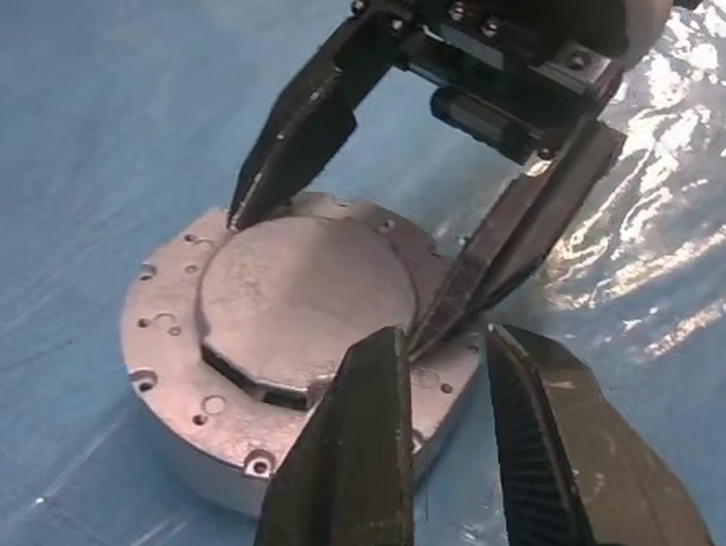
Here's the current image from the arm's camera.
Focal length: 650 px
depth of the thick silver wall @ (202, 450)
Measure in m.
About 0.144 m from the camera.
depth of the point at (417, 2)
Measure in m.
About 0.183 m from the camera.
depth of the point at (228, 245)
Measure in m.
About 0.178 m from the camera.
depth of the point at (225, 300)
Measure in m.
About 0.166 m from the camera.
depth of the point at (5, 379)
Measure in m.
About 0.199 m from the camera.
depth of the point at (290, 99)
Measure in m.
About 0.187 m from the camera.
